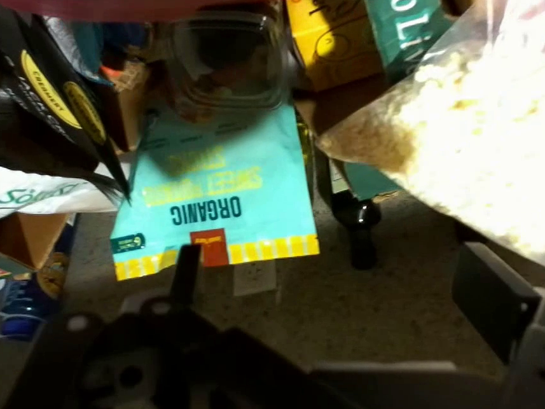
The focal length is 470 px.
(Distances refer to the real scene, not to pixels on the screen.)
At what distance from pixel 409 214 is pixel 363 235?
0.258ft

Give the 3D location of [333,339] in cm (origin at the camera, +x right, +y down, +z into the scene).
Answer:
(7.7, 17.3, 60.2)

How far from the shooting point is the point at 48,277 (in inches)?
32.69

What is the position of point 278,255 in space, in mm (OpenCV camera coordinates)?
(5, 52, 481)

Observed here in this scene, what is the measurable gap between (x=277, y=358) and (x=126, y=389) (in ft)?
0.152

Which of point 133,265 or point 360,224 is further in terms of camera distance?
point 360,224

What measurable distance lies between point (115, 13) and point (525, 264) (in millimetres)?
515

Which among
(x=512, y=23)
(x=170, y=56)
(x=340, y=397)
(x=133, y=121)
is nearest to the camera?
(x=340, y=397)

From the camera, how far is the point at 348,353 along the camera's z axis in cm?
58.6

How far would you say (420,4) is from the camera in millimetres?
277

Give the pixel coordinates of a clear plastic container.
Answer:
[229,61]

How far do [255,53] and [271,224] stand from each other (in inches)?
6.96

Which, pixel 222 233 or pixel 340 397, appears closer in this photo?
pixel 340 397

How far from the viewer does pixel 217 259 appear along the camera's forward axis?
0.501m

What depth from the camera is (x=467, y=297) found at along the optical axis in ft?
0.512

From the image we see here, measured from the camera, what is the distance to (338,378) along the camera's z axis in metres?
0.094

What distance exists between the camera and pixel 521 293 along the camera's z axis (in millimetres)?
130

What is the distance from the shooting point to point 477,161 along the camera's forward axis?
27.5 cm
